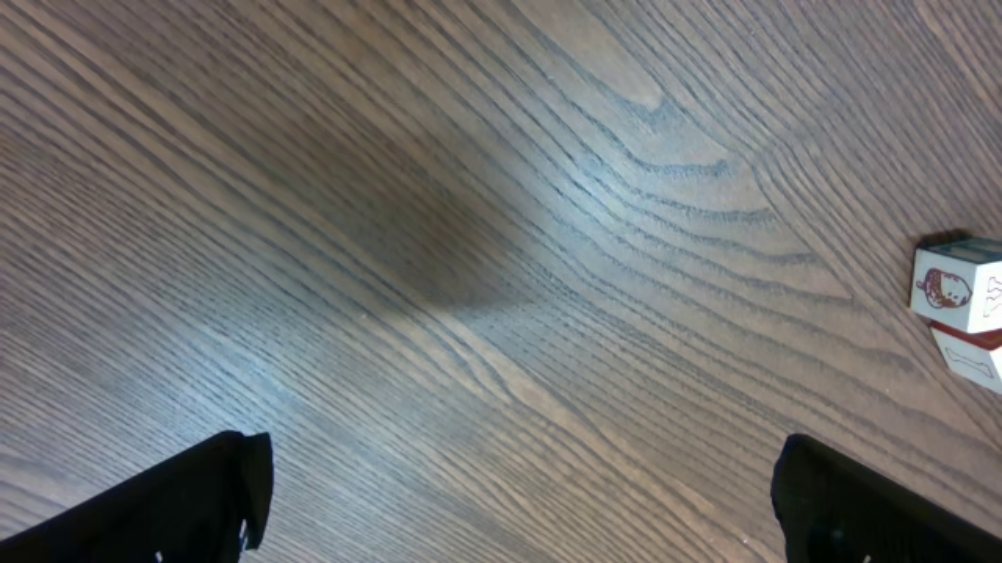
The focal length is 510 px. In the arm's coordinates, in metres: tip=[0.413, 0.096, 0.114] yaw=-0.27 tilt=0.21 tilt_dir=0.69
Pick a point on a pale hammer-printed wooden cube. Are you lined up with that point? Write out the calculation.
Pale hammer-printed wooden cube: at (958, 266)
Where the gripper would land: (465, 280)
Gap right in the image ≈ 0.204 m
Gap up in the image ≈ 0.010 m
Image right, in the arm's axes = (cos(yaw), sin(yaw)) = (cos(-0.27), sin(-0.27)) = (0.964, -0.267)
Image up, in the arm's axes = (-sin(yaw), cos(yaw)) = (0.267, 0.964)
Move = gap right × image right + gap up × image up = 0.204 × (0.964, -0.267) + 0.010 × (0.267, 0.964) = (0.199, -0.045) m
Target = tip + move = (0.413, 0.096) + (0.199, -0.045) = (0.612, 0.051) m
Distance to move = √(0.199² + (-0.045)²) = 0.204 m
Lined up (within 0.02 m)? 0.204 ≥ 0.02, so no
